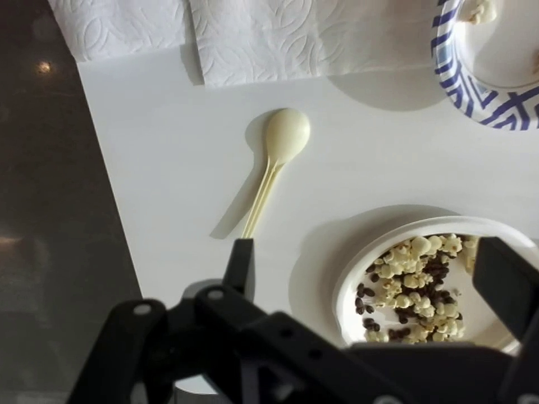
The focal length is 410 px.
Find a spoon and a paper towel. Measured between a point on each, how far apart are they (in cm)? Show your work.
Spoon: pixel (289, 128), depth ≈ 35.5 cm
Paper towel: pixel (113, 28), depth ≈ 31.8 cm
Offset in the image plane ≈ 15.3 cm
Depth offset = 35.5 - 31.8 = 3.7 cm
Total distance = sqrt(offset in the image plane^2 + depth offset^2) = sqrt(15.3^2 + 3.7^2) = 15.7 cm
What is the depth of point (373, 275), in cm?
43.5
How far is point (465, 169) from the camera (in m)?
0.37
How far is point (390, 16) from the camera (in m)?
0.31
